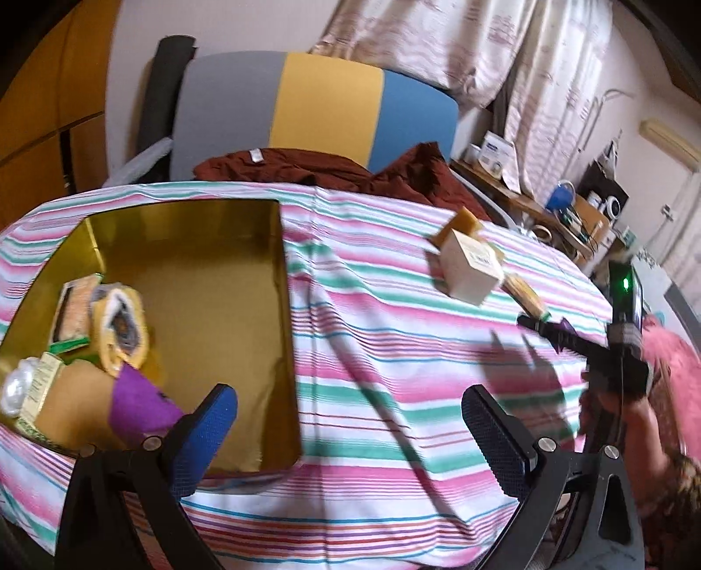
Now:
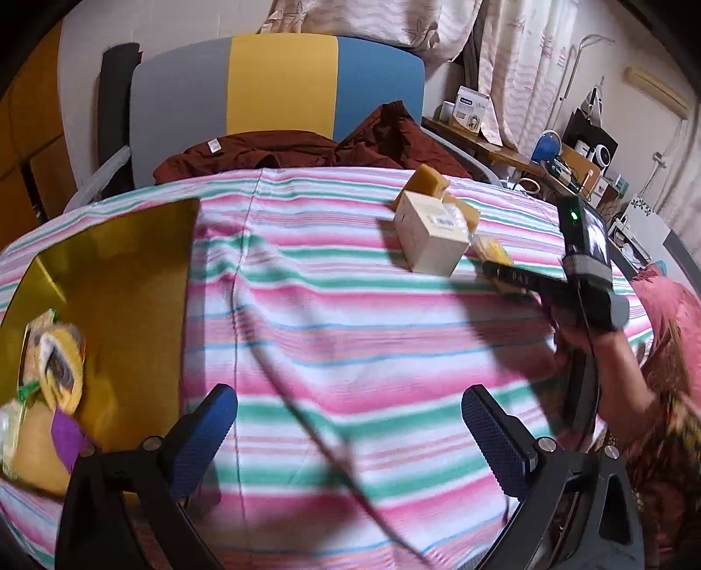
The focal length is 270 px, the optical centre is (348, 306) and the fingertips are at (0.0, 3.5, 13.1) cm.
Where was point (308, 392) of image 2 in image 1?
[381, 380]
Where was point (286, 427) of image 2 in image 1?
[361, 407]
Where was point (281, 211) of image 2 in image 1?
[339, 228]
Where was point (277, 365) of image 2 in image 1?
[354, 355]
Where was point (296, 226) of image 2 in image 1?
[355, 244]
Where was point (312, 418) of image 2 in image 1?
[385, 401]
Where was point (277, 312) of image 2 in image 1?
[348, 313]
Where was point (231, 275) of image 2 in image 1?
[307, 275]
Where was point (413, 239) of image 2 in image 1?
[455, 270]
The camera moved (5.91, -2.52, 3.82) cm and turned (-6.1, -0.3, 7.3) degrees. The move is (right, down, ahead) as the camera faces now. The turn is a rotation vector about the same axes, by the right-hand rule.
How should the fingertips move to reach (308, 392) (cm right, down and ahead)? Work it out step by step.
In image 1: (381, 380)
Lens distortion: small
With the camera's turn undone = (381, 380) rotated by (6.1, 0.3, -7.3) degrees = (389, 345)
Disparity in x = 389 - 308 = 81 px
Pixels from centre = 389 - 348 = 41 px
Depth = (focal length * move right - pixels from centre * move ahead) / disparity = (270 * 5.91 - 41 * 3.82) / 81 = (1595.7 - 156.62) / 81 = 1439.08 / 81 = 17.8 cm
Right of the camera: about -2.7 cm
Down from the camera: about 5.9 cm
From the fingertips = (right, down, depth) - fingertips = (-2.7, 5.9, 17.8) - (0.0, 3.5, 13.1) = (-2.7, 2.4, 4.7) cm
Would closing now pinch that exact spot? no
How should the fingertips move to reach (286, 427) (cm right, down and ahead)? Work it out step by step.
In image 1: (361, 407)
Lens distortion: too large to triangulate
Depth: about 15.9 cm
Right of the camera: about -4.0 cm
Down from the camera: about 7.9 cm
From the fingertips = (right, down, depth) - fingertips = (-4.0, 7.9, 15.9) - (0.0, 3.5, 13.1) = (-4.0, 4.4, 2.8) cm
Would closing now pinch that exact spot? no
